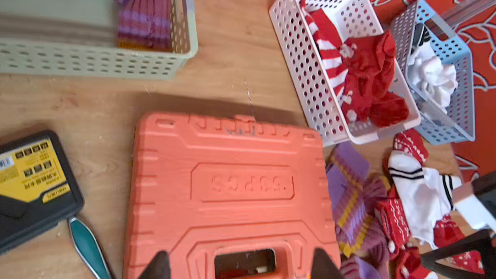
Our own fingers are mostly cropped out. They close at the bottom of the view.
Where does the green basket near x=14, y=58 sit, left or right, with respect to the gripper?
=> From what I can see, left.
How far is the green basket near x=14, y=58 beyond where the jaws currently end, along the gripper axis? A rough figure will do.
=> Something like 8 in.
